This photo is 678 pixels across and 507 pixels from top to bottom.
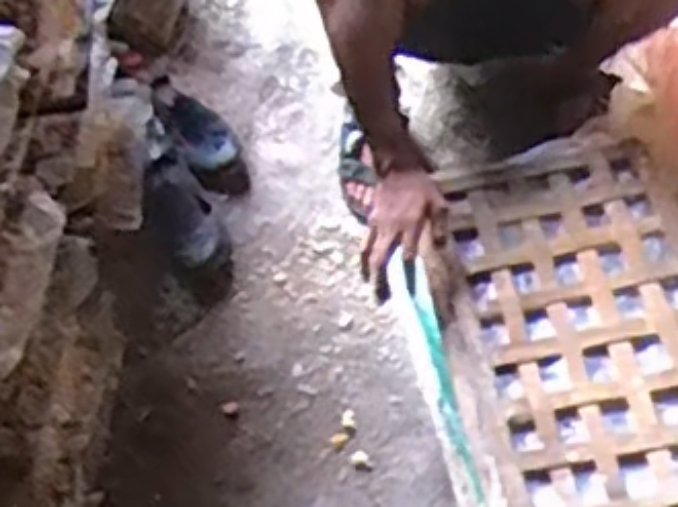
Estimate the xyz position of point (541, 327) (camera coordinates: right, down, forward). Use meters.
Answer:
(0.245, 0.090, 1.431)

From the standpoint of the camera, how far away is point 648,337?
1.41m

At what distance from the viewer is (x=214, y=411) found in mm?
1583

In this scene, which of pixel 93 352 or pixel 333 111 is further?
pixel 333 111

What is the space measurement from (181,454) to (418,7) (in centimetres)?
67.3

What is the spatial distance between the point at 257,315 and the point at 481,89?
494mm

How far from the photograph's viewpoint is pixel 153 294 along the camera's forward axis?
1.63 m

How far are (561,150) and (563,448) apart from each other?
43.1 cm

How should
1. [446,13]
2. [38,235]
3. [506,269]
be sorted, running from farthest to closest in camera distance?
1. [446,13]
2. [506,269]
3. [38,235]

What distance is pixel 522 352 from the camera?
1.41 m

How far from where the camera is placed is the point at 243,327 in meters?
1.64

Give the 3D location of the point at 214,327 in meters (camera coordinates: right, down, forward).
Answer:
(-0.173, 0.103, 1.655)

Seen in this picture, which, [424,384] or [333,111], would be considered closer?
[424,384]

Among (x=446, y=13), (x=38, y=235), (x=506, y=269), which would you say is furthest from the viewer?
(x=446, y=13)

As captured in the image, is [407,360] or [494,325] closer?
[494,325]

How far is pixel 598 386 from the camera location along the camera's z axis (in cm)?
138.1

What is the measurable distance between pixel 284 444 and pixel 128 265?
318 mm

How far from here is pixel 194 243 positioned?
169.2cm

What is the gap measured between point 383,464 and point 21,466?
0.47 m

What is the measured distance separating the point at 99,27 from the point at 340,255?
0.46 metres

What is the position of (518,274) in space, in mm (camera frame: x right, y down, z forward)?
(223, 25, 1468)

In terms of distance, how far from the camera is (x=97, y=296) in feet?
4.95

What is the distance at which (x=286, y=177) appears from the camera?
180.4 centimetres
